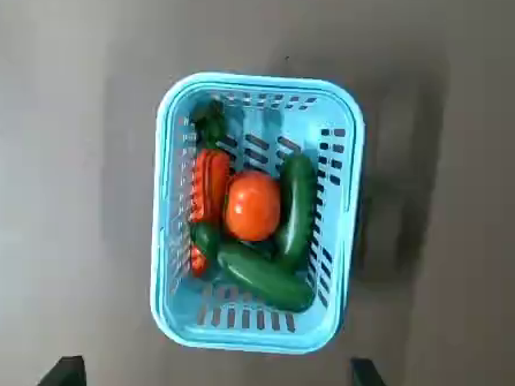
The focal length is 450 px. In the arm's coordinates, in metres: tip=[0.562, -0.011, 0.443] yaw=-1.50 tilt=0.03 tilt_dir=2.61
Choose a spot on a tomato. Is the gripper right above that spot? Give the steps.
Tomato: at (254, 207)
Spot straight below the gripper: (243, 208)
Error right in the image ≈ 0.012 m
Error up in the image ≈ 0.000 m
Image right, in the arm's axes = (cos(yaw), sin(yaw)) = (cos(-1.50), sin(-1.50)) = (0.071, -0.997)
Image up, in the arm's axes = (-sin(yaw), cos(yaw)) = (0.997, 0.071)
Move = error right · image right + error up · image up = 0.012 · (0.071, -0.997) + 0.000 · (0.997, 0.071) = (0.001, -0.012) m
Goal = tip + move = (0.562, -0.011) + (0.001, -0.012) = (0.563, -0.023) m
Distance to move = √(0.001² + (-0.012)²) = 0.012 m
Lined up (within 0.02 m)? 0.012 < 0.02, so yes
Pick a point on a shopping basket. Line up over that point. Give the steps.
Shopping basket: at (341, 217)
Spot straight below the gripper: (243, 208)
Error right in the image ≈ 0.098 m
Error up in the image ≈ 0.001 m
Image right, in the arm's axes = (cos(yaw), sin(yaw)) = (cos(-1.50), sin(-1.50)) = (0.071, -0.997)
Image up, in the arm's axes = (-sin(yaw), cos(yaw)) = (0.997, 0.071)
Move = error right · image right + error up · image up = 0.098 · (0.071, -0.997) + 0.001 · (0.997, 0.071) = (0.008, -0.098) m
Goal = tip + move = (0.562, -0.011) + (0.008, -0.098) = (0.570, -0.109) m
Distance to move = √(0.008² + (-0.098)²) = 0.098 m
Lined up already (within 0.02 m)? 0.098 ≥ 0.02, so no
